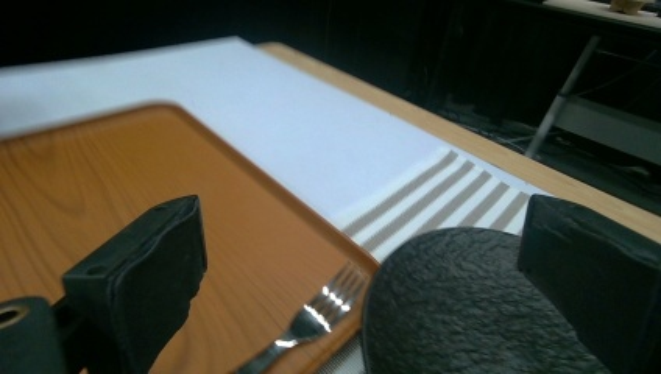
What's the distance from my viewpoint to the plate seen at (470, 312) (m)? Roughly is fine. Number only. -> 0.24
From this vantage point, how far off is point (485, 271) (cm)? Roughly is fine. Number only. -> 26
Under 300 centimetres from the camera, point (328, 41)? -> yes
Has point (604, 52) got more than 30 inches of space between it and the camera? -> yes
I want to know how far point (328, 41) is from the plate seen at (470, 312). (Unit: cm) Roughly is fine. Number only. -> 143
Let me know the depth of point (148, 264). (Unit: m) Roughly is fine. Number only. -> 0.06
